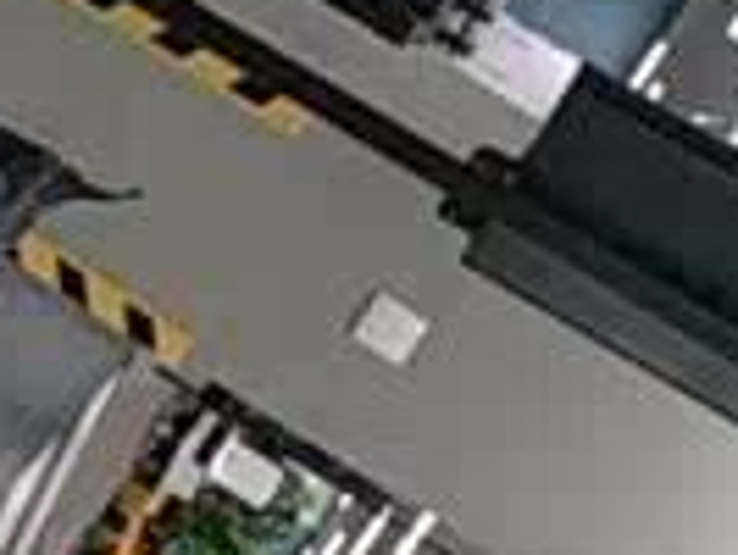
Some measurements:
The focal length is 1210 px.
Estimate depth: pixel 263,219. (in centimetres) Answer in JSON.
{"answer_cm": 248.2}
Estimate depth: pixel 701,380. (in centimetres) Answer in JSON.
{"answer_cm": 171.5}
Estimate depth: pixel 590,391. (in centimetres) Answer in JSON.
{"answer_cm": 245.2}
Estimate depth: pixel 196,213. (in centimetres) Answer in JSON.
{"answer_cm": 251.4}
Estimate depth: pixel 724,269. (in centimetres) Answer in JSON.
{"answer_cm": 162.9}
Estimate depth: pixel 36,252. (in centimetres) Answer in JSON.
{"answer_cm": 264.7}
